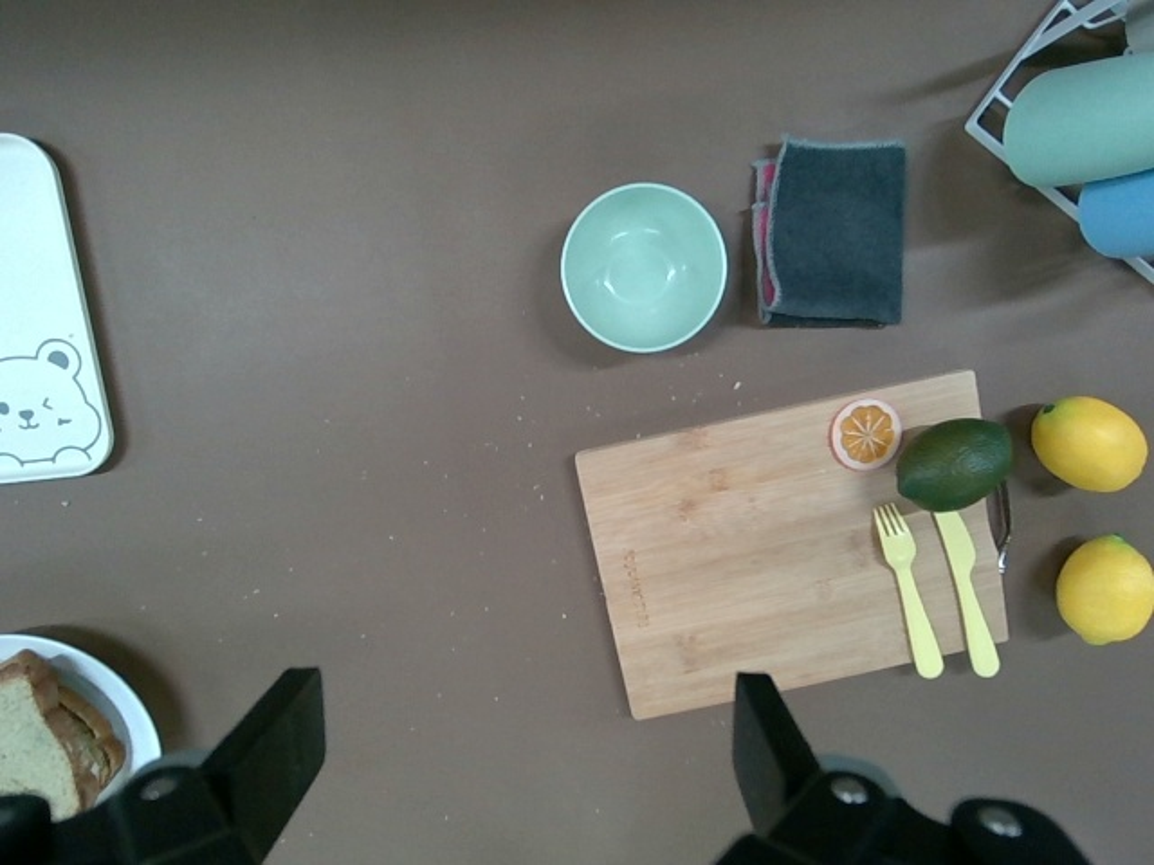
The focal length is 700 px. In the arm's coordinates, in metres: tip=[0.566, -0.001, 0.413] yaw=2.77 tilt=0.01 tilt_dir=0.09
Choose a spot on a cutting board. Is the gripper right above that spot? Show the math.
Cutting board: pixel (740, 550)
Where the gripper would land: (566, 448)
Gap right in the picture ~ 0.143 m
Gap up in the picture ~ -0.085 m
Picture right, in the arm's axes = (cos(yaw), sin(yaw)) = (cos(2.77), sin(2.77)) = (-0.932, 0.363)
Picture up, in the arm's axes = (-sin(yaw), cos(yaw)) = (-0.363, -0.932)
Move = gap right * picture right + gap up * picture up = 0.143 * (-0.932, 0.363) + (-0.085) * (-0.363, -0.932) = (-0.102, 0.131) m
Goal = tip + move = (0.566, -0.001) + (-0.102, 0.131) = (0.464, 0.130) m
Length of the move = sqrt((-0.102)**2 + 0.131**2) = 0.166 m
Lined up (within 0.02 m)? 0.166 >= 0.02, so no
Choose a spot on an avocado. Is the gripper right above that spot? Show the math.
Avocado: pixel (956, 460)
Where the gripper would land: (566, 448)
Gap right in the picture ~ 0.285 m
Gap up in the picture ~ -0.002 m
Picture right, in the arm's axes = (cos(yaw), sin(yaw)) = (cos(2.77), sin(2.77)) = (-0.932, 0.363)
Picture up, in the arm's axes = (-sin(yaw), cos(yaw)) = (-0.363, -0.932)
Move = gap right * picture right + gap up * picture up = 0.285 * (-0.932, 0.363) + (-0.002) * (-0.363, -0.932) = (-0.265, 0.105) m
Goal = tip + move = (0.566, -0.001) + (-0.265, 0.105) = (0.301, 0.104) m
Length of the move = sqrt((-0.265)**2 + 0.105**2) = 0.285 m
Lined up (within 0.02 m)? 0.285 >= 0.02, so no
